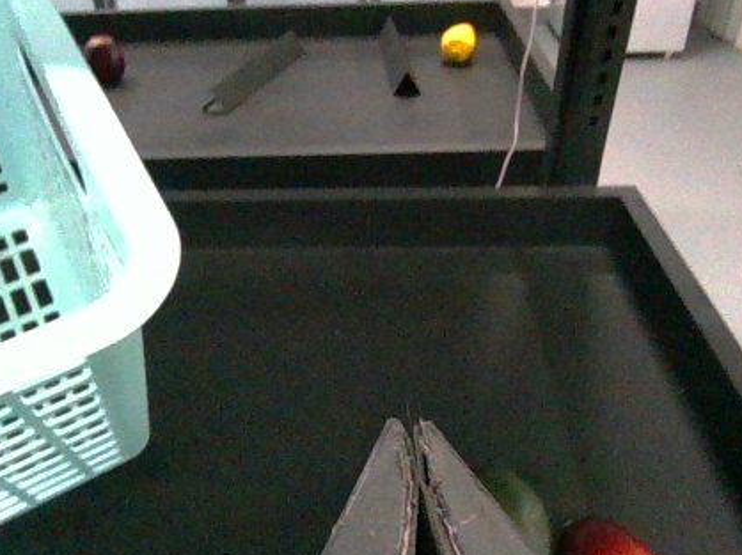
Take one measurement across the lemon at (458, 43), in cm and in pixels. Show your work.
Real span ~ 8.9 cm
Edges: (458, 22), (458, 66)
Span in pixels = 66 - 22 = 44 px
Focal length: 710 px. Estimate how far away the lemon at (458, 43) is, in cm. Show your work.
Depth = focal length * real span / span in pixels = 710 * 8.9 / 44 = 143.6 cm
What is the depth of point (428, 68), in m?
1.369
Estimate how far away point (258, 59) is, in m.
1.353
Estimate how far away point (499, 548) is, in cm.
7.3
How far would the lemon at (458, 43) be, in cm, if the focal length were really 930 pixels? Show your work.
Depth = focal length * real span / span in pixels = 930 * 8.9 / 44 = 188.1 cm
